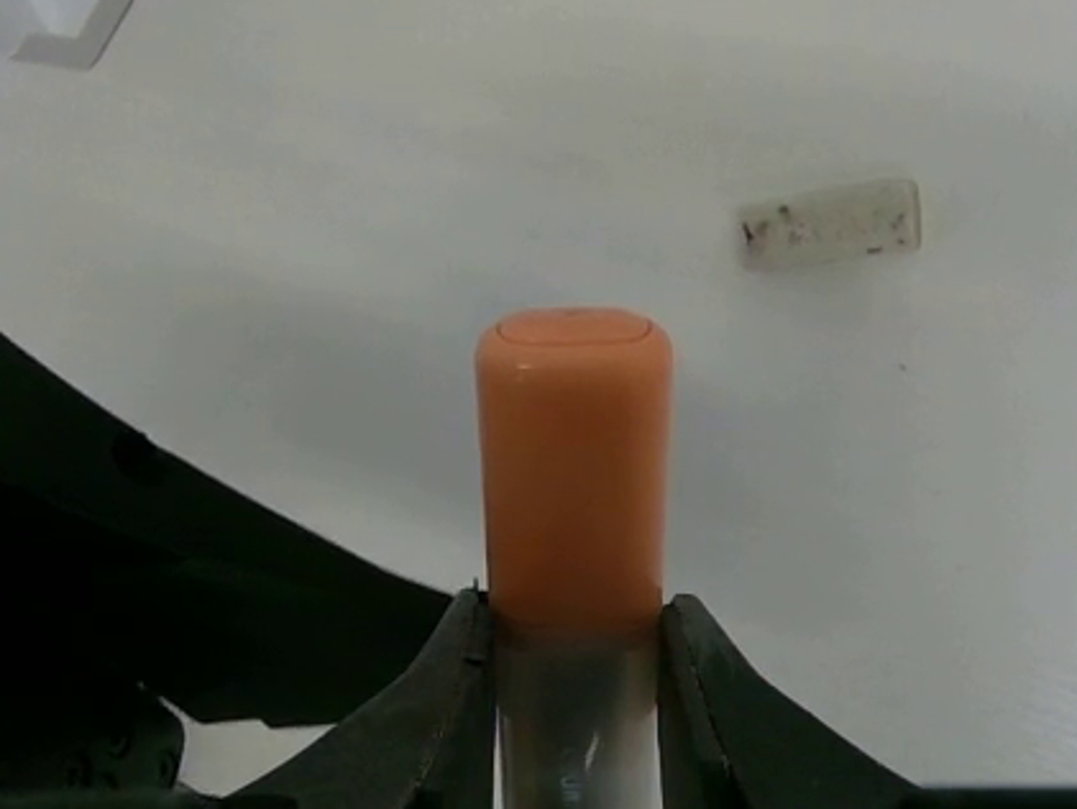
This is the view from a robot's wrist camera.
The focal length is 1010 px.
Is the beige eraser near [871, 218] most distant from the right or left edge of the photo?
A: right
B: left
B
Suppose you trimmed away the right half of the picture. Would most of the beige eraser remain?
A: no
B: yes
A
